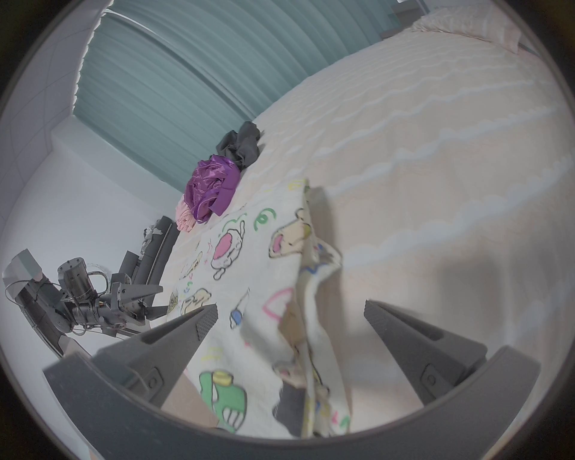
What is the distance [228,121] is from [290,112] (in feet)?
4.05

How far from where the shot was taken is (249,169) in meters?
0.38

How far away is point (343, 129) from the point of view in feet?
0.65

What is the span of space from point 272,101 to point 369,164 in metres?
1.51

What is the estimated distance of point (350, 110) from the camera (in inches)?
8.47

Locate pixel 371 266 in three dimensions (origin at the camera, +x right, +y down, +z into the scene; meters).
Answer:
(0.059, 0.025, 0.097)

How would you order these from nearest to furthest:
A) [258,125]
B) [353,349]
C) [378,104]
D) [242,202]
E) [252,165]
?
[353,349] < [378,104] < [242,202] < [252,165] < [258,125]

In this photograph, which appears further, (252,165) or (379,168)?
(252,165)

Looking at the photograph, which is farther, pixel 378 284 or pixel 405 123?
pixel 405 123

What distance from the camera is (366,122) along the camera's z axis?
0.17m

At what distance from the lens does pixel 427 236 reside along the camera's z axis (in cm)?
8.0

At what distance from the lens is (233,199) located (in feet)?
1.14

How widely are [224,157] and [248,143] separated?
0.248 feet

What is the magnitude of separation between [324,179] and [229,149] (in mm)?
398

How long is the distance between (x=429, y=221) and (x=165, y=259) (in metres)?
2.35

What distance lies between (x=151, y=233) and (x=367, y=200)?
2548 mm

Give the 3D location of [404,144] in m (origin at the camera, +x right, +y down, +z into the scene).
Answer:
(0.118, -0.086, 0.119)

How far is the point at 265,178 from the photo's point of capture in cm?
28.4

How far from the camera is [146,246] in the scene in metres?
1.63

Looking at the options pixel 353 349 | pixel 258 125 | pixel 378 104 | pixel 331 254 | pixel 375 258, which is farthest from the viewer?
pixel 258 125

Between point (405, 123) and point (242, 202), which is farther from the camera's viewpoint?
point (242, 202)

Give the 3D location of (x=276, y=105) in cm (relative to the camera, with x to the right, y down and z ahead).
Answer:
(-6.1, -75.6, 78.7)

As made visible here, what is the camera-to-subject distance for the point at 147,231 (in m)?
1.85
